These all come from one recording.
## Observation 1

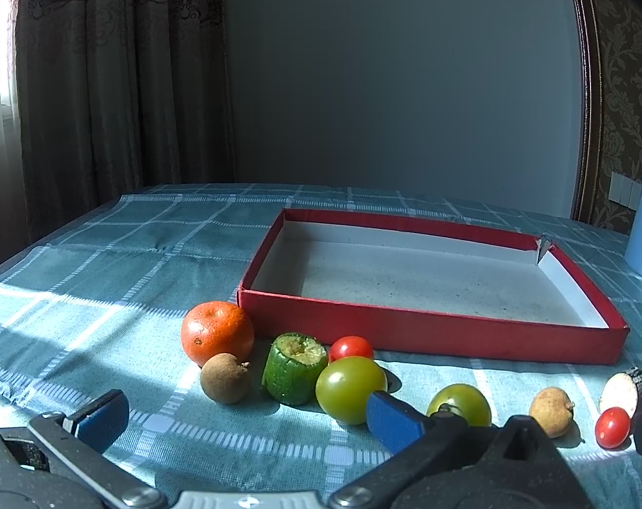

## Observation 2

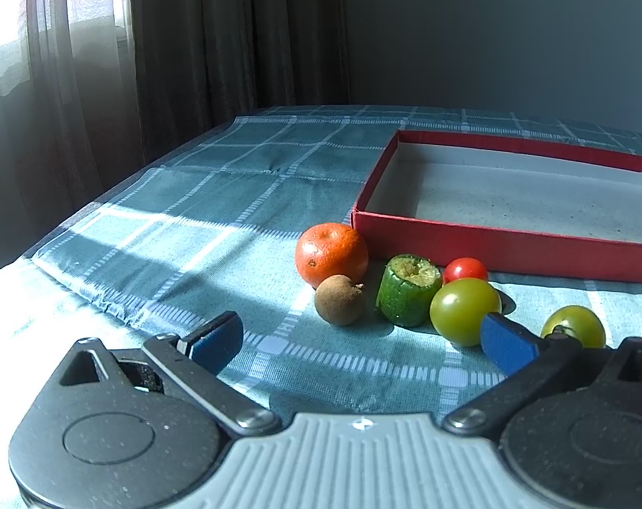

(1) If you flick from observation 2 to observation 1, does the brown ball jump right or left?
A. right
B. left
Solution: B
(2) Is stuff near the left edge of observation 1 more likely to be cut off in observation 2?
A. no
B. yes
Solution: A
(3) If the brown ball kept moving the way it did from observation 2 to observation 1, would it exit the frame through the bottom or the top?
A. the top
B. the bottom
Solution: B
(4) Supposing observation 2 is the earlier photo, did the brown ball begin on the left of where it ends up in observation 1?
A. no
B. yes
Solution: A
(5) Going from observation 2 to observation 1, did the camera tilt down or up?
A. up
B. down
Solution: A
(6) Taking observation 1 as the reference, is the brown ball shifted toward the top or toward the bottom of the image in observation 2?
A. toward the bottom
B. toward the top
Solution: B
